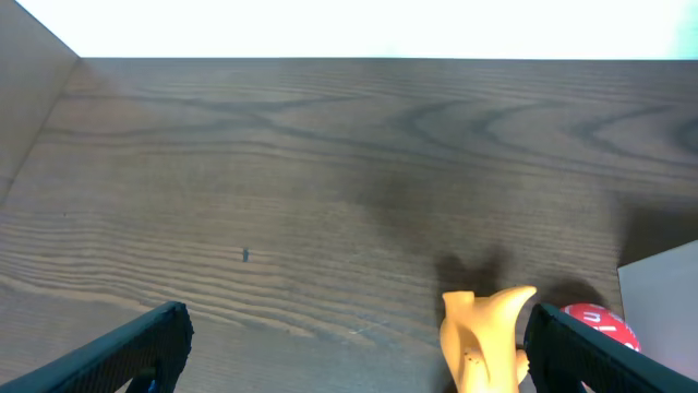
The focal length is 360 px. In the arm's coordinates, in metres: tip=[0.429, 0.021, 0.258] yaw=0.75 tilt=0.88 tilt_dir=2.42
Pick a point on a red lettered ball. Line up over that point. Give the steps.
Red lettered ball: pixel (592, 314)
Spot straight below the gripper: (384, 345)
Offset right in the picture: about 0.163 m
Offset up in the picture: about 0.020 m
Picture right, in the arm's axes = (cos(yaw), sin(yaw)) = (cos(0.75), sin(0.75)) = (0.732, 0.682)
Picture up, in the arm's axes = (-sin(yaw), cos(yaw)) = (-0.682, 0.732)
Move = offset right * picture right + offset up * picture up = 0.163 * (0.732, 0.682) + 0.020 * (-0.682, 0.732) = (0.106, 0.126) m
New position = tip + move = (0.429, 0.021) + (0.106, 0.126) = (0.535, 0.147) m
Distance to move = sqrt(0.106^2 + 0.126^2) = 0.165 m
Lined up before the move (within 0.02 m)? 0.165 >= 0.02, so no
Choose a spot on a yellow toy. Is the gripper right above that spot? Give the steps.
Yellow toy: pixel (488, 366)
Spot straight below the gripper: (384, 345)
Offset right in the picture: about 0.078 m
Offset up in the picture: about -0.015 m
Picture right, in the arm's axes = (cos(yaw), sin(yaw)) = (cos(0.75), sin(0.75)) = (0.732, 0.682)
Picture up, in the arm's axes = (-sin(yaw), cos(yaw)) = (-0.682, 0.732)
Move = offset right * picture right + offset up * picture up = 0.078 * (0.732, 0.682) + (-0.015) * (-0.682, 0.732) = (0.067, 0.042) m
New position = tip + move = (0.429, 0.021) + (0.067, 0.042) = (0.496, 0.063) m
Distance to move = sqrt(0.067^2 + 0.042^2) = 0.079 m
Lined up (within 0.02 m)? 0.079 >= 0.02, so no
